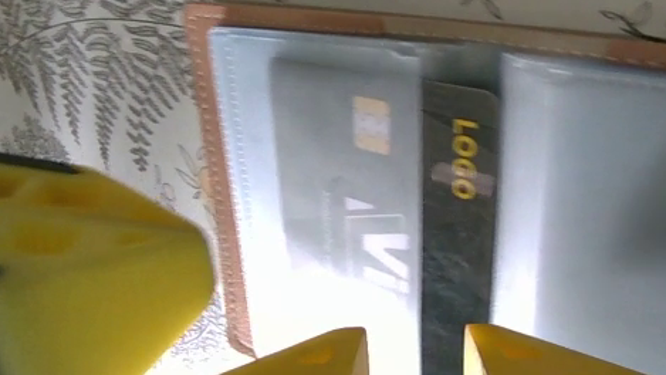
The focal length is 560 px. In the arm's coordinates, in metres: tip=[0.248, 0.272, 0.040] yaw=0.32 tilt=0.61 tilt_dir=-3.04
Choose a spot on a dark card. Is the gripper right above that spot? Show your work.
Dark card: at (455, 227)
Going straight down, the gripper lands at: (469, 299)
Offset right in the picture ≈ -0.003 m
Offset up in the picture ≈ 0.015 m
Picture right, in the arm's axes = (cos(yaw), sin(yaw)) = (cos(0.32), sin(0.32)) = (0.949, 0.315)
Picture up, in the arm's axes = (-sin(yaw), cos(yaw)) = (-0.315, 0.949)
Move = offset right × picture right + offset up × picture up = -0.003 × (0.949, 0.315) + 0.015 × (-0.315, 0.949) = (-0.008, 0.013) m
New position = tip + move = (0.248, 0.272) + (-0.008, 0.013) = (0.240, 0.285) m
Distance to move = √((-0.008)² + 0.013²) = 0.015 m
Lined up (within 0.02 m)? 0.015 < 0.02, so yes
